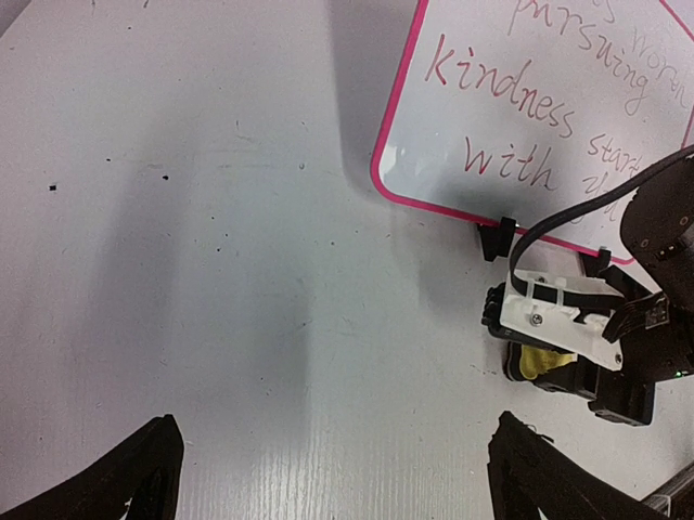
Quick one: fingertip distance to the block near <539, 363> in metres? 0.219 m in a straight line.
